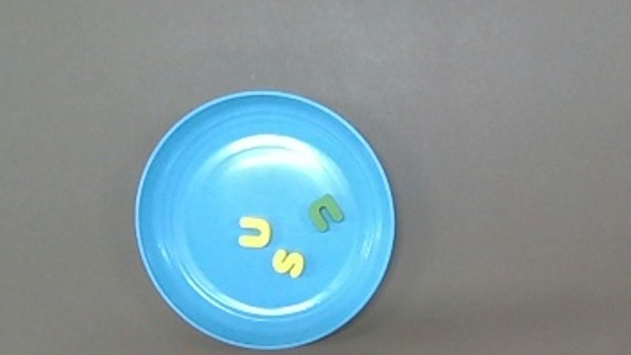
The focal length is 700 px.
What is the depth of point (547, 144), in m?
0.55
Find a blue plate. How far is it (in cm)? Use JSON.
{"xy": [171, 228], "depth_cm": 54.3}
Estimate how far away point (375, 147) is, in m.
0.55
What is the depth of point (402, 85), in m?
0.54
